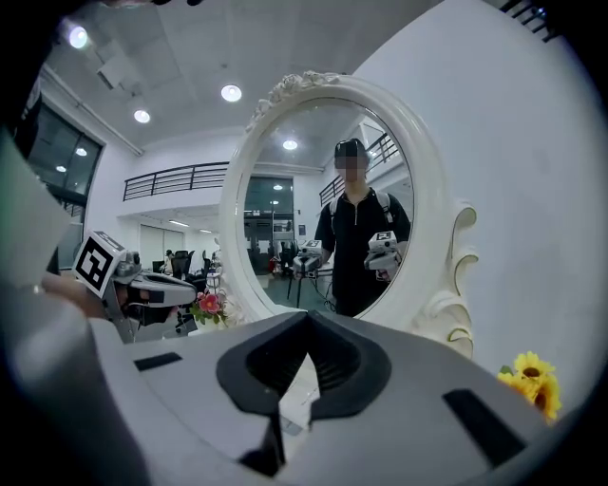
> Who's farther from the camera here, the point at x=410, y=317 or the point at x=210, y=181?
the point at x=210, y=181
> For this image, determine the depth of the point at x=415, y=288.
161mm
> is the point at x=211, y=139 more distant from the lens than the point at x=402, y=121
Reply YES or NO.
YES
